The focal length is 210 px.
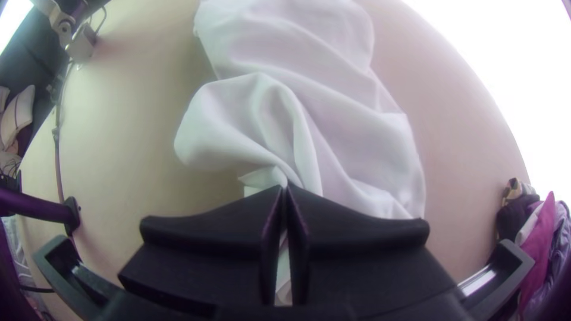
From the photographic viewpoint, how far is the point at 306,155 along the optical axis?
11.4 cm

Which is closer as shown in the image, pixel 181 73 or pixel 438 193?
pixel 438 193

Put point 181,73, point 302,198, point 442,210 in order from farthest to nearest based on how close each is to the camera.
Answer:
point 181,73 > point 442,210 > point 302,198

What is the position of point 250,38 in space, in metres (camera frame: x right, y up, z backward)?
(-0.030, 0.082, -0.157)

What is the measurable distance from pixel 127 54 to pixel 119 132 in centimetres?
15.1

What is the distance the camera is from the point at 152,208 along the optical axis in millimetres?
168

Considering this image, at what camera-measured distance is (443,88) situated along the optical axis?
24.3cm

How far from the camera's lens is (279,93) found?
125mm

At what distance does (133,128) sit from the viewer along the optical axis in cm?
19.8

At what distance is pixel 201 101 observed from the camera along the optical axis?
129 millimetres

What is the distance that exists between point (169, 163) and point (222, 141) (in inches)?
4.32

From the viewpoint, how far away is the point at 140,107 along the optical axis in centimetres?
20.8

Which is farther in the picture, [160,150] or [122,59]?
[122,59]

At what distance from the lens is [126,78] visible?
22.5cm

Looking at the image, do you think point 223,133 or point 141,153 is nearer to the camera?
point 223,133

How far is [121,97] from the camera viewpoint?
21.4 centimetres

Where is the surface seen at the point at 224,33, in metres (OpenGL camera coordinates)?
(-0.054, 0.090, -0.158)

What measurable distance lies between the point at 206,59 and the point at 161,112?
0.09m

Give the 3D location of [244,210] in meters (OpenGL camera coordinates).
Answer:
(-0.013, -0.023, -0.061)

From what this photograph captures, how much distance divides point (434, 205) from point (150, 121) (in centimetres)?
34.5

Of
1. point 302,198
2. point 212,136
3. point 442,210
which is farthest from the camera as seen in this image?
point 442,210

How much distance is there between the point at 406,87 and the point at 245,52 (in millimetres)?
212

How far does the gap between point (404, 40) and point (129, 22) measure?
1.740ft
